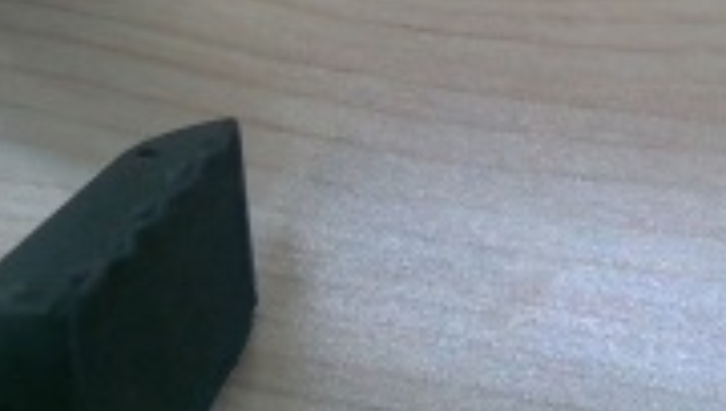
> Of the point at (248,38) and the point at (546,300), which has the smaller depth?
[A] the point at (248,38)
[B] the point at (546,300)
[B]
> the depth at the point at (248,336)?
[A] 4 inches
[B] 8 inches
[A]
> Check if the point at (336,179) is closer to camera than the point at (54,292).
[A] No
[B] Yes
[A]
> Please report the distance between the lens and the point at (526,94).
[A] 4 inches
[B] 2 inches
[A]
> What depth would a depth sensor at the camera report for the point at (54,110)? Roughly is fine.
5 inches
